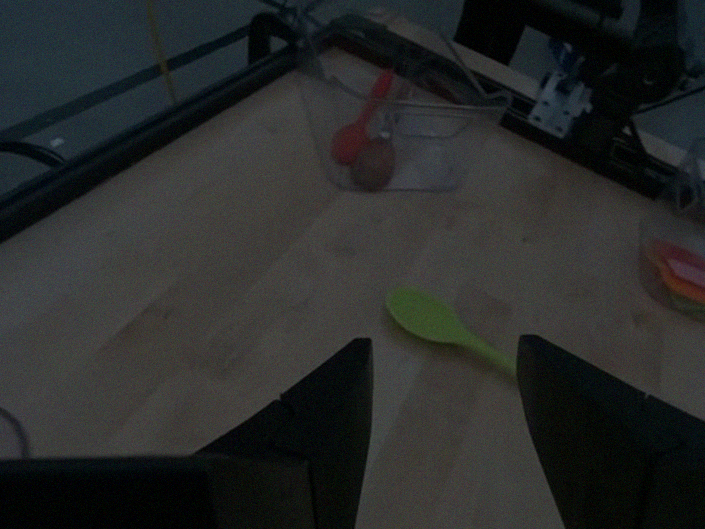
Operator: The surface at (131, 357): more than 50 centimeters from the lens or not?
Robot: No
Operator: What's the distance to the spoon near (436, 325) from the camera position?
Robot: Estimated at 36.2 centimeters.
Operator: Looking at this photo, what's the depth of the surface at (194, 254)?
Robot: That's 38.1 centimeters.
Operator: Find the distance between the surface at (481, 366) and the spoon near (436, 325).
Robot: ~4.7 centimeters
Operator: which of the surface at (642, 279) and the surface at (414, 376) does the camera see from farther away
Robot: My answer is the surface at (642, 279).
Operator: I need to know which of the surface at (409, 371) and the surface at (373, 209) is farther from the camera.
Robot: I'd go with the surface at (373, 209).
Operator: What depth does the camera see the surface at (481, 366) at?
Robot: 35.9 centimeters from the camera.
